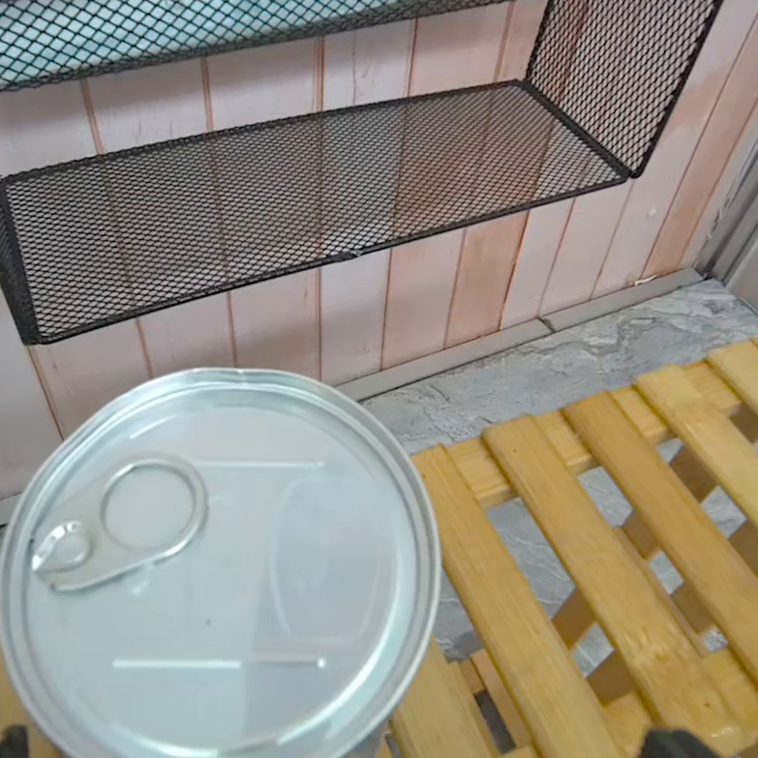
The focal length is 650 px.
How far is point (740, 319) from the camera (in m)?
0.66
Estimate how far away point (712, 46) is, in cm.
51.6
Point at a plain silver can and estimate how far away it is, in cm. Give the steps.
Pixel: (221, 571)
Endpoints: (20, 499), (405, 689)
Size in the image = √((405 - 20)² + (689 - 499)²) = 429 px
Real size ≈ 7.4 cm
Distance = focal length · real size / size in the image = 650 · 7.4 / 429 = 11.2 cm
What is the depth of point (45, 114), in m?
0.34
